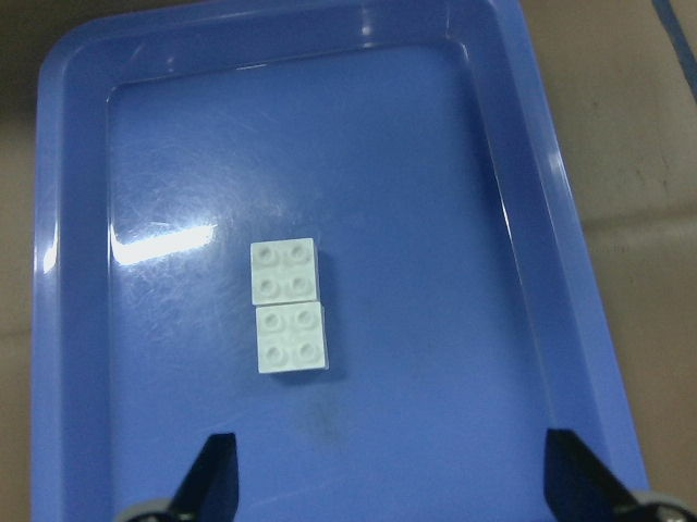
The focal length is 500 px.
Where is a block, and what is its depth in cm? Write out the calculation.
Position in the image: (291, 343)
Opposite edges: (257, 340), (324, 334)
Span in the image = √((324 − 257)² + (340 − 334)²) = 67 px
Actual span ≈ 3.2 cm
Depth = focal length × actual span / span in the image = 500 × 3.2 / 67 = 23.9 cm
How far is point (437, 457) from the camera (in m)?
0.242
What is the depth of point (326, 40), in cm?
29.7
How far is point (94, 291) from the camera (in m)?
0.263
